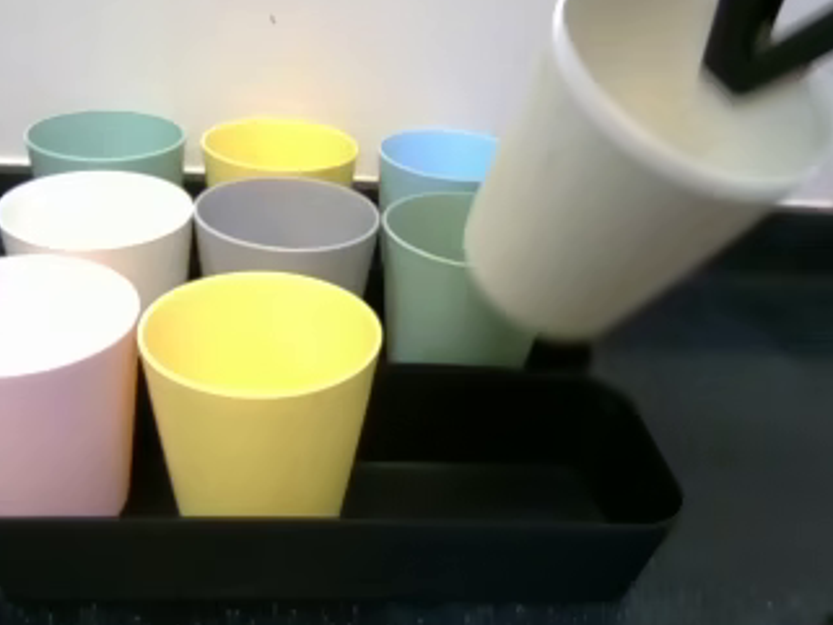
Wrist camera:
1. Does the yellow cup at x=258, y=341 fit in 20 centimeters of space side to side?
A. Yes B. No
A. Yes
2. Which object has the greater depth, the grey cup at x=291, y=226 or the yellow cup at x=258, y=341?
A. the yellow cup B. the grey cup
B. the grey cup
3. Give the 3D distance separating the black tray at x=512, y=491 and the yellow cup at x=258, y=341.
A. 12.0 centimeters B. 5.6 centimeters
A. 12.0 centimeters
